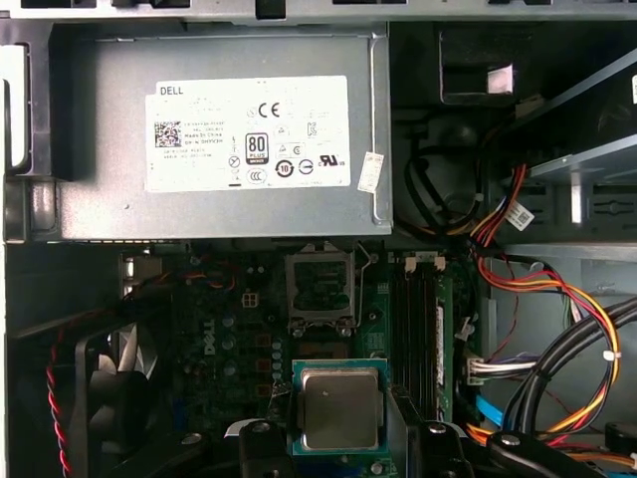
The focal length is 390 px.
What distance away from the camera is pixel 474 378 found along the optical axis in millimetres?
271

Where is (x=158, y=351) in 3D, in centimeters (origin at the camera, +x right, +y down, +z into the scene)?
(-9.6, 6.4, 23.5)

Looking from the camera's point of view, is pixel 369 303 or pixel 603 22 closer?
pixel 603 22

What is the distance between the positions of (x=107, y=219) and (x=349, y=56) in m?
0.11

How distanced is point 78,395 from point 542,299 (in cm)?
30.1

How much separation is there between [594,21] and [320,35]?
0.10m

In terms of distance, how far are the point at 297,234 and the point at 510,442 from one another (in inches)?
3.73

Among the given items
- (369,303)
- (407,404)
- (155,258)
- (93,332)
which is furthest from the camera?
(369,303)

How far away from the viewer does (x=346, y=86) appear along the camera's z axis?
0.15 m

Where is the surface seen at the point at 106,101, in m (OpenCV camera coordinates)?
(-0.082, -0.055, 0.150)

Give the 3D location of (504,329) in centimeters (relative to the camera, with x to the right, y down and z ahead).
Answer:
(14.2, 6.5, 30.1)

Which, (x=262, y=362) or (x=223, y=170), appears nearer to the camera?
(x=223, y=170)

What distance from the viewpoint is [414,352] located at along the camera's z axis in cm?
28.9

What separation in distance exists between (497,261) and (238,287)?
0.618 feet

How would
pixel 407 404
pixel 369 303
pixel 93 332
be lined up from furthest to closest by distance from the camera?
pixel 369 303 → pixel 93 332 → pixel 407 404

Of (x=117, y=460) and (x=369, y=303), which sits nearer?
(x=117, y=460)

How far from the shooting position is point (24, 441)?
0.14m

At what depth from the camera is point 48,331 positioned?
0.16 metres

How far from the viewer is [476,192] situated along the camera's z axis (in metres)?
0.28

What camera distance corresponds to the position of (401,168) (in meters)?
0.30

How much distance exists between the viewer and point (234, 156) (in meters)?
0.15

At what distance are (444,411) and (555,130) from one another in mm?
192

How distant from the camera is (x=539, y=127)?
24.1 centimetres
